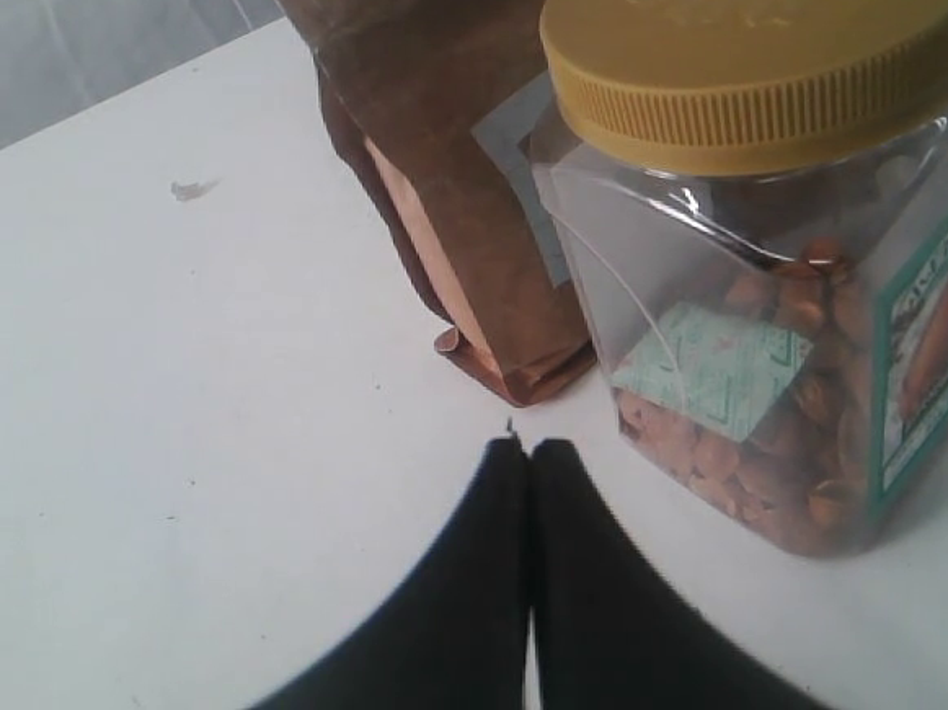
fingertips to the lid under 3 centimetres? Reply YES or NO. NO
